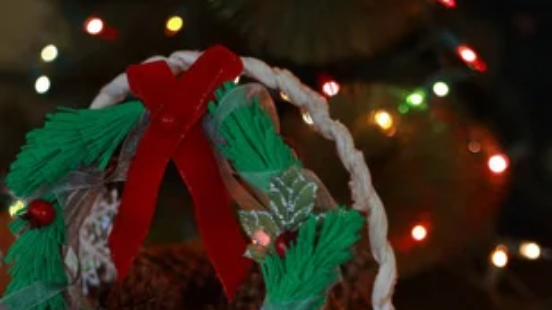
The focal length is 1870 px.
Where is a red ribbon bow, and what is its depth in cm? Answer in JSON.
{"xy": [189, 158], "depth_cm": 100.7}
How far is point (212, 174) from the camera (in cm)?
101.3
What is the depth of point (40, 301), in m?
0.996
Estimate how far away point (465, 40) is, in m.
1.268
